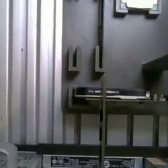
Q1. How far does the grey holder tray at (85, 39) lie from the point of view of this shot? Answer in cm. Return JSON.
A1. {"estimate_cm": 38.8}

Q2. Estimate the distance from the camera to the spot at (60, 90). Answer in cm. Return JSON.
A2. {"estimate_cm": 38.7}

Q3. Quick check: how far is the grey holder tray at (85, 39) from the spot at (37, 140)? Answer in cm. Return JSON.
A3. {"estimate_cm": 16.2}

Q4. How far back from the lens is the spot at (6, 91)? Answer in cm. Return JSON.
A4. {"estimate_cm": 38.0}

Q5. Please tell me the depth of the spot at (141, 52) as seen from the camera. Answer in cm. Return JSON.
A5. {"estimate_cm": 39.3}

